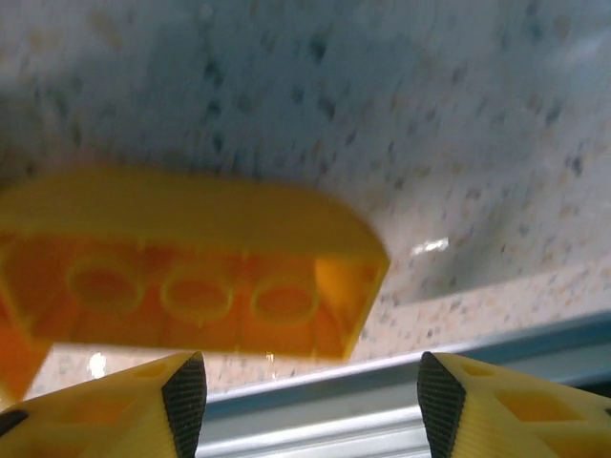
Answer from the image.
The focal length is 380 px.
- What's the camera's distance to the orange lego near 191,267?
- 6.5 cm
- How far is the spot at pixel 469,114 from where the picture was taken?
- 7.0 cm
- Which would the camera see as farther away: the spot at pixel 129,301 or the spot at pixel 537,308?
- the spot at pixel 537,308
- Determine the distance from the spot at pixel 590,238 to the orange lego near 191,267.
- 9.5 cm
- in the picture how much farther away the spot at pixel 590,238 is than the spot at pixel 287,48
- 3.1 cm
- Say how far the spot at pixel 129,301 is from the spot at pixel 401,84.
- 6.2 cm
